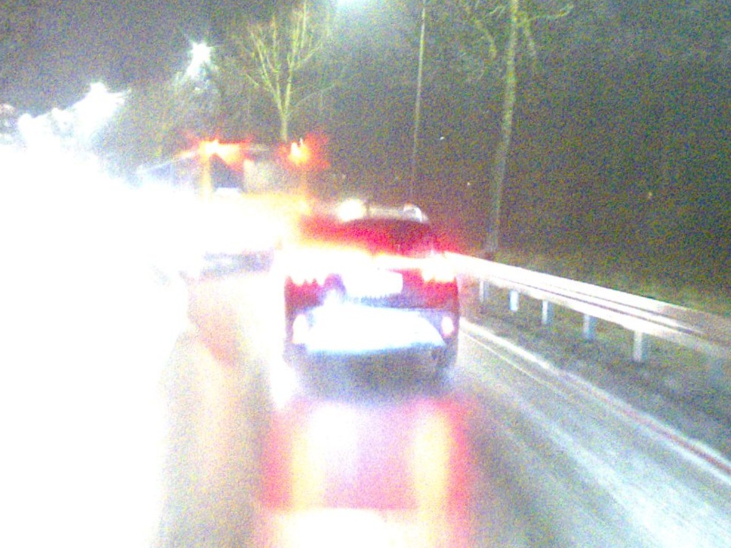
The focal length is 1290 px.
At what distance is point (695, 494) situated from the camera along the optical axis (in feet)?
24.1

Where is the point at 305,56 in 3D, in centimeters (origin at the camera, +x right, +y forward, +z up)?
(-218, 4691, 756)

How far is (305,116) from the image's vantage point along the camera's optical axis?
153 feet

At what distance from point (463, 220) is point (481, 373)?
4.48 ft

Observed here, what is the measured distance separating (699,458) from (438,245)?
3.84m

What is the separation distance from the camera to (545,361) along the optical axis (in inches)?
518

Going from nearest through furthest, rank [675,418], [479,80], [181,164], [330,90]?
[675,418] < [479,80] < [181,164] < [330,90]

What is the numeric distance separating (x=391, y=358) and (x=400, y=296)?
20.7 inches

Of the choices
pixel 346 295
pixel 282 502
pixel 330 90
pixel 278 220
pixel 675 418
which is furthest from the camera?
pixel 330 90

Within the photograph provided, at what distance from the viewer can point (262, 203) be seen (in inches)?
1197

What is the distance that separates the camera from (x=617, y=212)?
156ft

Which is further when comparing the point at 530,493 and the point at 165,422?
the point at 165,422

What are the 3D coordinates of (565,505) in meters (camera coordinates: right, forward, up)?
(1.09, 7.04, -1.20)

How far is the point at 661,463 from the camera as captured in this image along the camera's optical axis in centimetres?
817

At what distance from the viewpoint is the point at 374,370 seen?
1131 cm

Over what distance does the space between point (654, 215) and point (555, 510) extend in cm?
3367

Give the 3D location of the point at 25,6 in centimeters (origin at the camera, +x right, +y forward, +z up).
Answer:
(-827, 3151, 620)

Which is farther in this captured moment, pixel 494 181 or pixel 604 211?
pixel 604 211

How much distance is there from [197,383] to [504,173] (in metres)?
12.5

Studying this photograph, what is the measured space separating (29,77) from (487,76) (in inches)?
965

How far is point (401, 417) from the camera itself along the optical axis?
11.3 m

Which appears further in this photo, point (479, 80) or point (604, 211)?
point (604, 211)

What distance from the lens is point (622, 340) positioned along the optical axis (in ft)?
49.3
